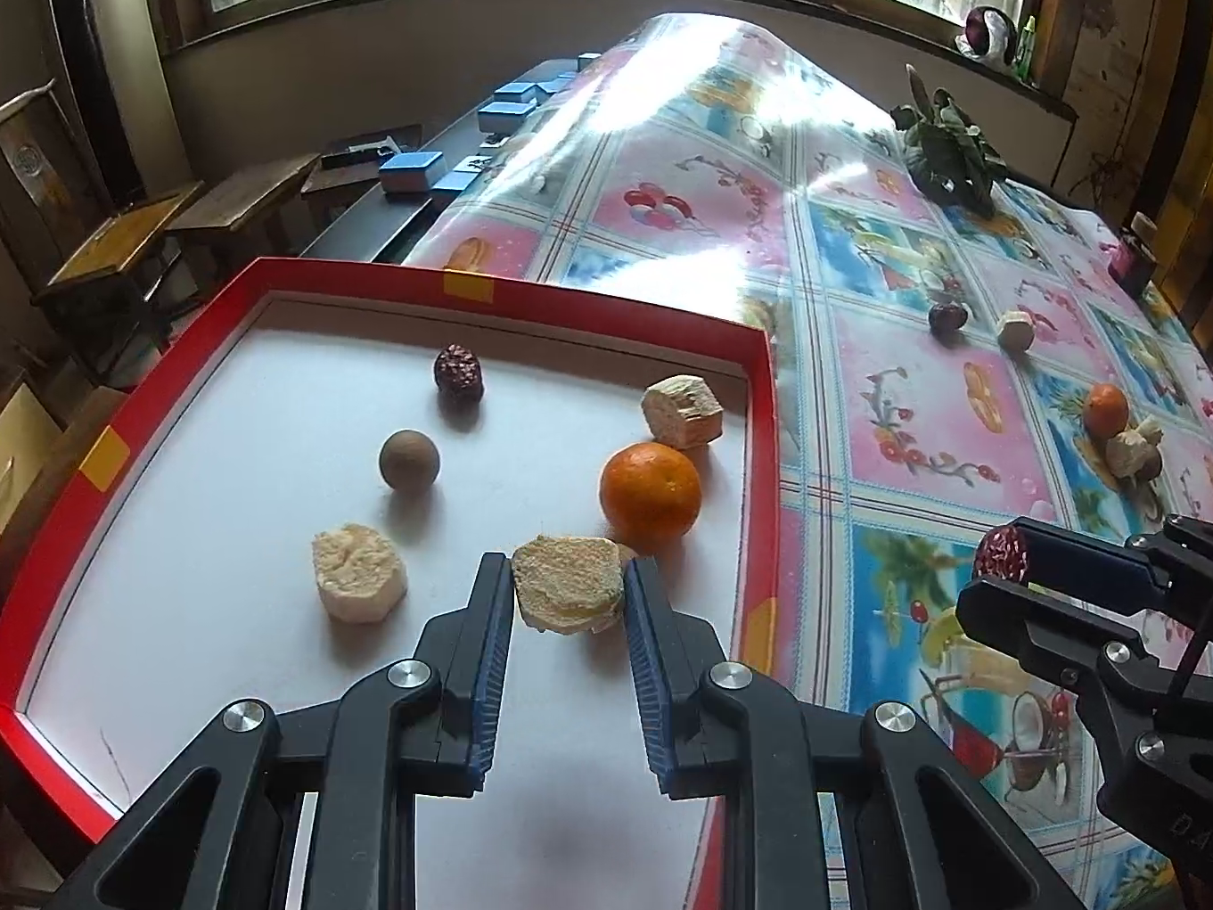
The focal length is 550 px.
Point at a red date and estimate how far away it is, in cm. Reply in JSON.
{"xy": [457, 371], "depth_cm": 21.2}
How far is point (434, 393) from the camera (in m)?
0.224
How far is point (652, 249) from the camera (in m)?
0.311
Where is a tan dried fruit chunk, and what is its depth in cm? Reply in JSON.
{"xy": [567, 585], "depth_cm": 11.6}
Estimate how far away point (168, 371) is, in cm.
20.6
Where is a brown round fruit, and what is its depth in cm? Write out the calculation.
Pixel: (406, 459)
Edge pixels: (409, 430), (409, 496)
Size in pixels = 496 − 430 = 66 px
True size ≈ 2.3 cm
Distance from the camera = focal length × true size ÷ size in pixels = 550 × 2.3 ÷ 66 = 19.2 cm
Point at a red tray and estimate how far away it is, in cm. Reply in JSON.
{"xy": [758, 484], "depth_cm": 18.8}
